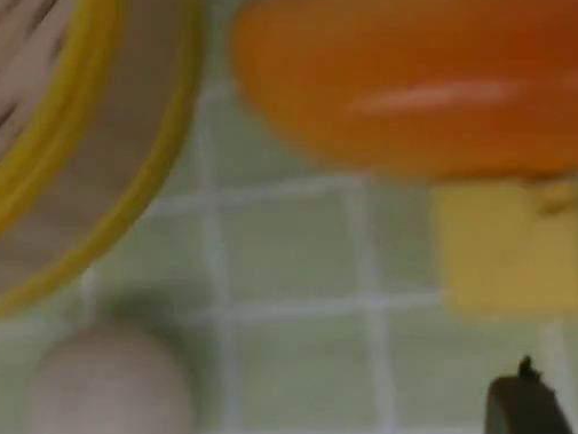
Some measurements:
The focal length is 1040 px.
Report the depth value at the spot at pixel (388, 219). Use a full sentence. Along the camera's viewing axis, the spot at pixel (388, 219) is 32.3 centimetres out.
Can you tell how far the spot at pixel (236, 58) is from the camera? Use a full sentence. The range from the camera to the spot at pixel (236, 58) is 31.1 centimetres.
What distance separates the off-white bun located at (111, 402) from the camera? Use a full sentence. Along the camera's viewing axis, the off-white bun located at (111, 402) is 31.3 centimetres out.
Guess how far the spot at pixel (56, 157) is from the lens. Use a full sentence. In this image, the depth of the spot at pixel (56, 157) is roughly 30.4 centimetres.
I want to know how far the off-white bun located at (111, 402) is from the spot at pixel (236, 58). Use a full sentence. The Euclidean distance from the off-white bun located at (111, 402) to the spot at pixel (236, 58) measures 11.1 centimetres.
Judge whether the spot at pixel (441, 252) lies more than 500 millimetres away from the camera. no
